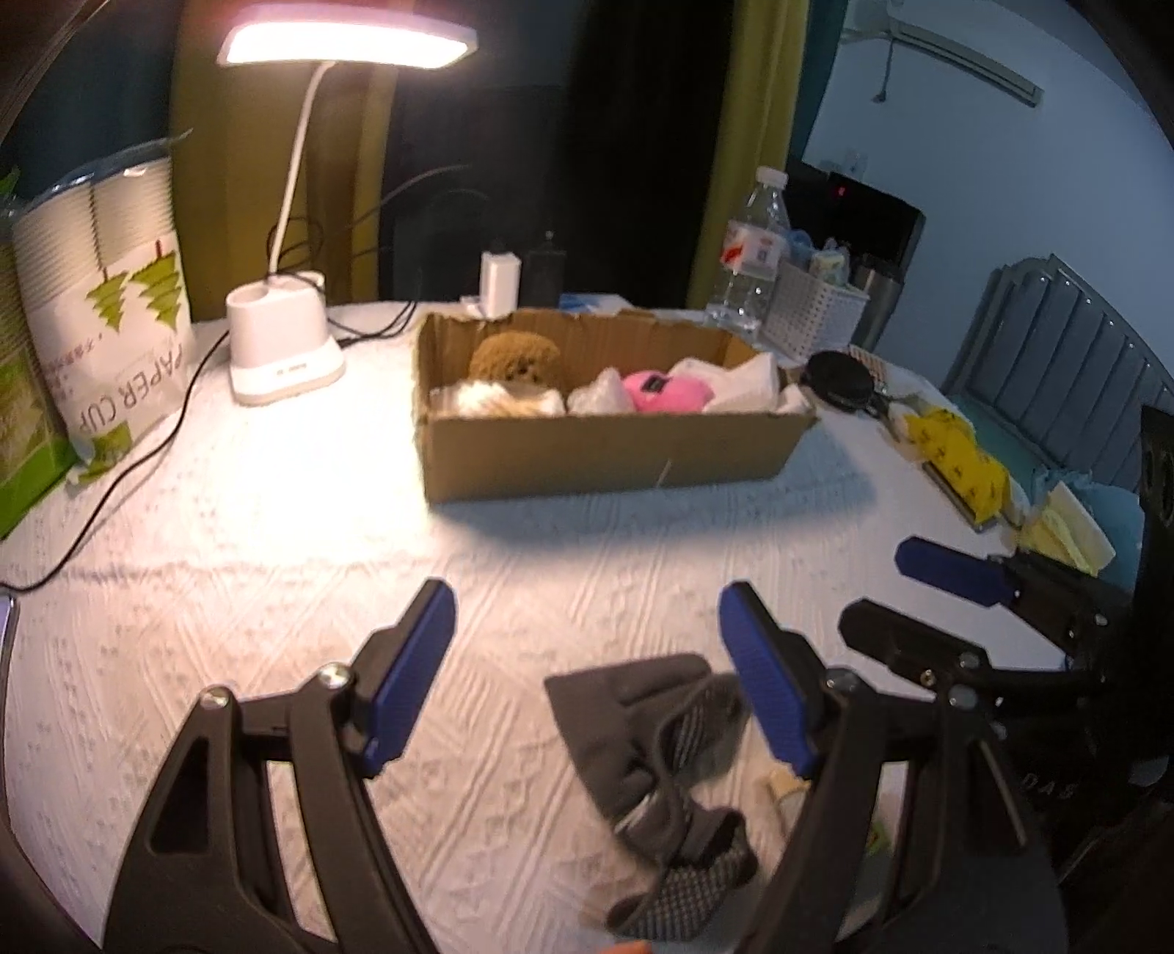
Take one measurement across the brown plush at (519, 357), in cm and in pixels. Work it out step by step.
Actual size ≈ 6.1 cm
Edge pixels: (473, 352), (559, 362)
Size in pixels = sqrt((559 - 473)^2 + (362 - 352)^2) = 87 px
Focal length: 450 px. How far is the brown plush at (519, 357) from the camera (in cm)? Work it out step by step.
Depth = focal length * actual size / size in pixels = 450 * 6.1 / 87 = 31.6 cm
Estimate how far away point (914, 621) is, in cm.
10.6
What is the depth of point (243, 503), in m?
0.215
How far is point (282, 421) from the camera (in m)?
0.276
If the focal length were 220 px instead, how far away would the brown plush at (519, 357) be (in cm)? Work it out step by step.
Depth = focal length * actual size / size in pixels = 220 * 6.1 / 87 = 15.4 cm
